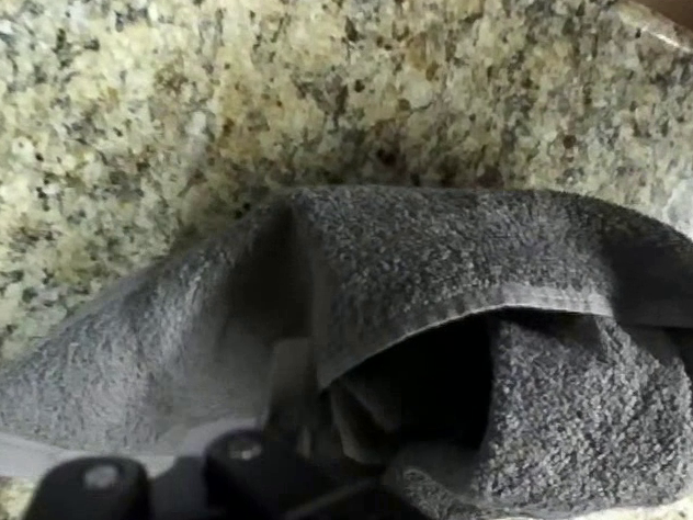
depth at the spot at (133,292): 348 millimetres
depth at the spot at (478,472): 283 millimetres
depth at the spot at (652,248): 309 millimetres
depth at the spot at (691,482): 290 millimetres
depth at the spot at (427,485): 356 millimetres
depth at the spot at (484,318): 318 millimetres
